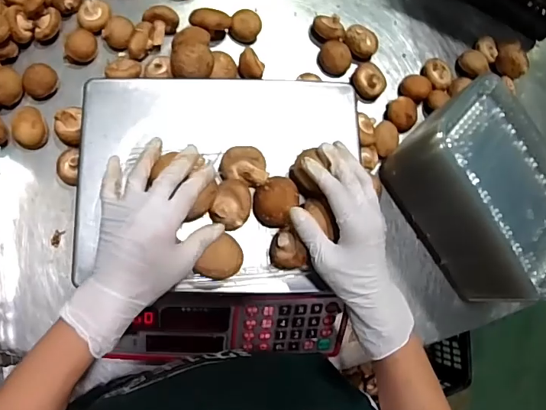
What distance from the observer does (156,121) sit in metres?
0.47

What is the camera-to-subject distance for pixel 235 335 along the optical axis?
0.51 m

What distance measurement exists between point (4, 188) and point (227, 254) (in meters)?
0.32

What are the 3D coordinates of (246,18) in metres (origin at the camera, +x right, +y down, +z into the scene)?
(-0.025, -0.237, 0.577)

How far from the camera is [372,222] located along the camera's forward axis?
41.8 centimetres

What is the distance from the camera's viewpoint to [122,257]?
36.1cm

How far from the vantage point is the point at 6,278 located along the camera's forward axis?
1.670ft

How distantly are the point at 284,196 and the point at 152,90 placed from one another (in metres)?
0.18

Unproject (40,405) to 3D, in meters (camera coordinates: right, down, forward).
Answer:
(-0.175, 0.171, 0.326)

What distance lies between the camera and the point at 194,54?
518mm

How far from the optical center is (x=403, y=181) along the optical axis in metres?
0.58

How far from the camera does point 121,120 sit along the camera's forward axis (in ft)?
1.51

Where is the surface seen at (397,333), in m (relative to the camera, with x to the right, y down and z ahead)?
(0.124, 0.120, 0.425)

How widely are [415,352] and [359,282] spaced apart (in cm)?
9.9

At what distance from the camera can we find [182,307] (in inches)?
18.81
